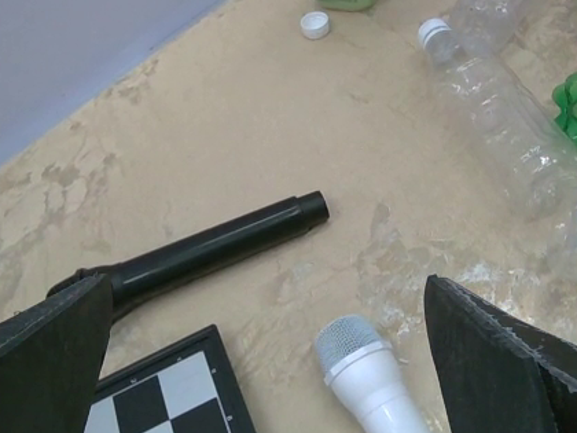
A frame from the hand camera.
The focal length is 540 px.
Let me know the depth of point 246,319.
roughly 16.3 in

Is the white microphone located at 390,415 or is point 399,305 the farther one from the camera?
point 399,305

Tell me which of point 507,138 and point 334,123 sits nearer to the lens.
point 507,138

What's the 3D distance point 294,270 to the white microphone located at 390,415?
roughly 5.7 in

camera to point 394,43 longer than camera to point 294,270? True or false?
true

